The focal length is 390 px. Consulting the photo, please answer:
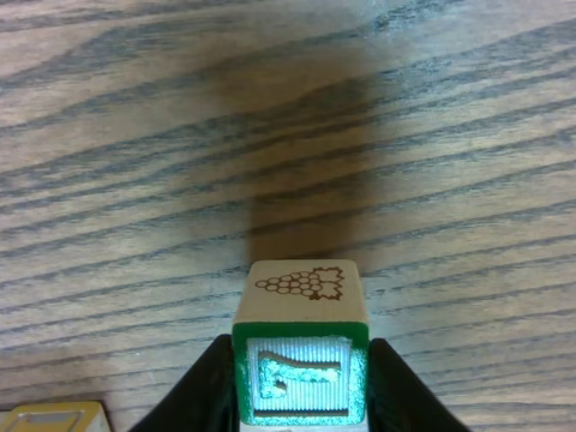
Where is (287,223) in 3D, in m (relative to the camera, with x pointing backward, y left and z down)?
(-0.108, 0.000, 0.002)

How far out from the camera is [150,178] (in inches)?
4.19

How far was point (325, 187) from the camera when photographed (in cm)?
10.4

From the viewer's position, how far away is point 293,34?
0.303ft

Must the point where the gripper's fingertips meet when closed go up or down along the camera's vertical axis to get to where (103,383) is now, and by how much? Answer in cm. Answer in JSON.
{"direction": "down", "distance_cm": 2.0}

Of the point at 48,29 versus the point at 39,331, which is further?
the point at 39,331

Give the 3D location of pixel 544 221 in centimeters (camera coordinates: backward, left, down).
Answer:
(-10.3, -7.1, 0.1)

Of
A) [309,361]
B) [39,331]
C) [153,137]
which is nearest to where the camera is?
[309,361]

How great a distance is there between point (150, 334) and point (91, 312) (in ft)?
0.061

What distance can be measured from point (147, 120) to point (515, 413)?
14.6 cm

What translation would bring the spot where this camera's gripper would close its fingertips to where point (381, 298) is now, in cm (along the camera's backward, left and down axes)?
(-1.9, -2.1, -1.0)

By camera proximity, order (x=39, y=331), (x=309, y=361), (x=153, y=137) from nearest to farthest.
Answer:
(x=309, y=361) → (x=153, y=137) → (x=39, y=331)

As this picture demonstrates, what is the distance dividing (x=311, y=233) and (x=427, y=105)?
4.5 cm

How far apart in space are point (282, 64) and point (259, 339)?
0.210 feet

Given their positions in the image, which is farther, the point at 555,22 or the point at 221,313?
the point at 221,313

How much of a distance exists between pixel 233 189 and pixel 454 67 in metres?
0.064

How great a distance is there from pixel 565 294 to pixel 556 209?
1.10 inches

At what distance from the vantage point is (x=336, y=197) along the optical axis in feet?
0.343

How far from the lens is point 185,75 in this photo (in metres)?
0.097

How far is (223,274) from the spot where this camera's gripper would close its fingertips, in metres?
0.036

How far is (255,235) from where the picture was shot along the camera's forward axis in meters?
0.110

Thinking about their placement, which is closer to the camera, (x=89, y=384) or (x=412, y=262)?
(x=412, y=262)

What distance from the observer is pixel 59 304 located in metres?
0.122

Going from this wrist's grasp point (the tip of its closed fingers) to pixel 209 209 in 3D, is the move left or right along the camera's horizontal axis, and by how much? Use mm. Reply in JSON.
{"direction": "left", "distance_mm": 28}

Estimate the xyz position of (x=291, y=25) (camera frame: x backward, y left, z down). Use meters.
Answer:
(-0.092, -0.001, -0.045)

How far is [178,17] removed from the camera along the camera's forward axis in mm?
93

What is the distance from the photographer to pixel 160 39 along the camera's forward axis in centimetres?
9.5
